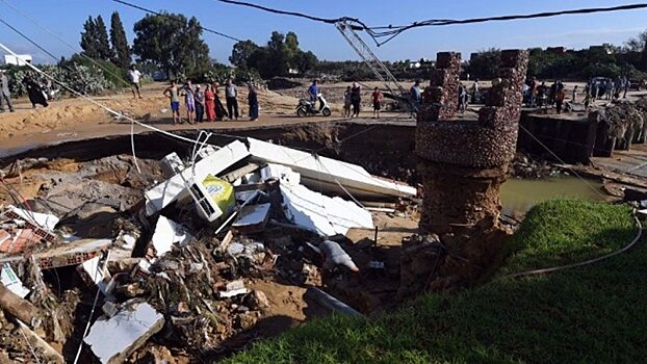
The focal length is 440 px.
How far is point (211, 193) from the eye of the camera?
7.84 m

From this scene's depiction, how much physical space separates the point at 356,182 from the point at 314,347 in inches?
317

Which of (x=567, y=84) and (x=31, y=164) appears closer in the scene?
(x=31, y=164)

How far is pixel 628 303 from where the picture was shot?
3.50 metres

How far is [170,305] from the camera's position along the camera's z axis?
5.36m

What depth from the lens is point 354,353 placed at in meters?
3.03

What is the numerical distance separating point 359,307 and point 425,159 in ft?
8.57

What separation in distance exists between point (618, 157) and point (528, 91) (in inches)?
175

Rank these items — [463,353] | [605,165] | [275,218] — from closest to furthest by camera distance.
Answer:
[463,353]
[275,218]
[605,165]

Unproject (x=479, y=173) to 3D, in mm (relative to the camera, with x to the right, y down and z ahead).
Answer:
(2336, -133, 6598)

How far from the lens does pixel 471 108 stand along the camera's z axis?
18.9 meters

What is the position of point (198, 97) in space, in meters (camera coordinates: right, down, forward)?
(-3.89, -2.63, 13.65)

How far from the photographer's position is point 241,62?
57.2m

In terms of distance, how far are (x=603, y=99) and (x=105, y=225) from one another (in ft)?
89.5

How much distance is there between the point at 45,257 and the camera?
5824 millimetres

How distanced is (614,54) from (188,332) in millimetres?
50209

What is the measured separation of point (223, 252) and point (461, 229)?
368cm

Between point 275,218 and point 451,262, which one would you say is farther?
point 275,218

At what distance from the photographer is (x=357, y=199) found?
37.3ft

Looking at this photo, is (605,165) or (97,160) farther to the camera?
(605,165)

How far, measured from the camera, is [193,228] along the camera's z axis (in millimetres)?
7727

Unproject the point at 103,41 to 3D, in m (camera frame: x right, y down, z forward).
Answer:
(-25.68, -16.45, 51.28)

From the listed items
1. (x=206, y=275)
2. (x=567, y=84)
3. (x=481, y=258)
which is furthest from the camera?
(x=567, y=84)
